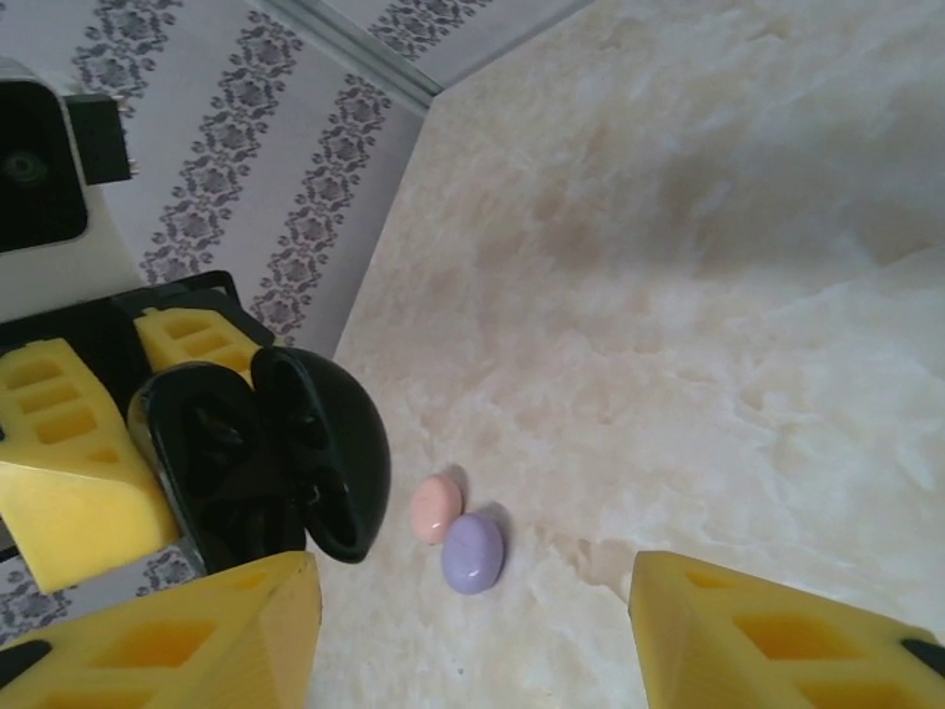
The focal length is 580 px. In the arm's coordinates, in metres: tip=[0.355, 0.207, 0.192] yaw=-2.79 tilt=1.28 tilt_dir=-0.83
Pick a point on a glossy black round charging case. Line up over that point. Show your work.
Glossy black round charging case: at (266, 451)
Where the gripper would land: (923, 677)
Gap right in the picture: about -0.032 m
Gap up in the picture: about 0.028 m
Picture right, in the arm's axes = (cos(yaw), sin(yaw)) = (cos(-2.79), sin(-2.79)) = (-0.939, -0.344)
Picture up, in the arm's axes = (-sin(yaw), cos(yaw)) = (0.344, -0.939)
Move = gap right * picture right + gap up * picture up = -0.032 * (-0.939, -0.344) + 0.028 * (0.344, -0.939) = (0.040, -0.015) m
Target = tip + move = (0.355, 0.207) + (0.040, -0.015) = (0.395, 0.192) m
Distance to move = sqrt(0.040^2 + (-0.015)^2) = 0.043 m
Lined up before the move (within 0.02 m)? 0.043 >= 0.02, so no
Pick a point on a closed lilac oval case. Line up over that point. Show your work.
Closed lilac oval case: at (473, 553)
Where the gripper would land: (923, 677)
Gap right in the picture: about -0.202 m
Gap up in the picture: about 0.089 m
Picture right, in the arm's axes = (cos(yaw), sin(yaw)) = (cos(-2.79), sin(-2.79)) = (-0.939, -0.344)
Picture up, in the arm's axes = (-sin(yaw), cos(yaw)) = (0.344, -0.939)
Move = gap right * picture right + gap up * picture up = -0.202 * (-0.939, -0.344) + 0.089 * (0.344, -0.939) = (0.220, -0.014) m
Target = tip + move = (0.355, 0.207) + (0.220, -0.014) = (0.575, 0.193) m
Distance to move = sqrt(0.220^2 + (-0.014)^2) = 0.220 m
Lined up before the move (within 0.02 m)? 0.220 >= 0.02, so no
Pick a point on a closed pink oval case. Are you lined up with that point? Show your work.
Closed pink oval case: at (434, 507)
Where the gripper would land: (923, 677)
Gap right in the picture: about -0.245 m
Gap up in the picture: about 0.133 m
Picture right, in the arm's axes = (cos(yaw), sin(yaw)) = (cos(-2.79), sin(-2.79)) = (-0.939, -0.344)
Picture up, in the arm's axes = (-sin(yaw), cos(yaw)) = (0.344, -0.939)
Move = gap right * picture right + gap up * picture up = -0.245 * (-0.939, -0.344) + 0.133 * (0.344, -0.939) = (0.276, -0.041) m
Target = tip + move = (0.355, 0.207) + (0.276, -0.041) = (0.631, 0.166) m
Distance to move = sqrt(0.276^2 + (-0.041)^2) = 0.279 m
Lined up (within 0.02 m)? 0.279 >= 0.02, so no
